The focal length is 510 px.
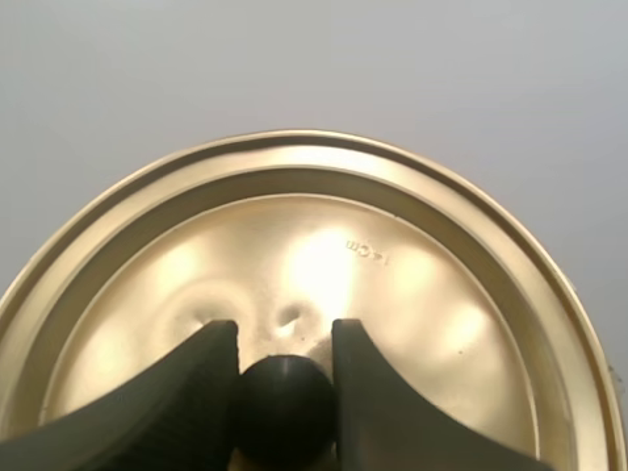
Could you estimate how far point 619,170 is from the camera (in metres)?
0.352

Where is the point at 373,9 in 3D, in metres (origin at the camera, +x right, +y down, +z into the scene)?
(0.047, -0.176, 0.389)

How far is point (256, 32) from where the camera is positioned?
0.398 meters

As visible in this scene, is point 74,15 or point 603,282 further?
point 74,15

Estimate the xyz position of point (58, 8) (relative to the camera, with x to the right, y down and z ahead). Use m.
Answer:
(-0.217, -0.193, 0.435)

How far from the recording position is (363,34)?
0.385m

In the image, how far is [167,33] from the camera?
0.408 m

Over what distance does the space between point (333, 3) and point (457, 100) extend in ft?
0.421

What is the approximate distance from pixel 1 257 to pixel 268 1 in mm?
279

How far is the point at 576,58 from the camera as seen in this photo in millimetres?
359

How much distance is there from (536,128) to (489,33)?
0.082 meters

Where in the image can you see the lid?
[436,295]

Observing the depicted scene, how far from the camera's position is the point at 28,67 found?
41.9 centimetres

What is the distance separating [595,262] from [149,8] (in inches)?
15.81

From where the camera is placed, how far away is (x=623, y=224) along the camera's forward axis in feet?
1.168

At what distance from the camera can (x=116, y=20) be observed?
41.9 centimetres

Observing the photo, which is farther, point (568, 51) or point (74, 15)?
point (74, 15)
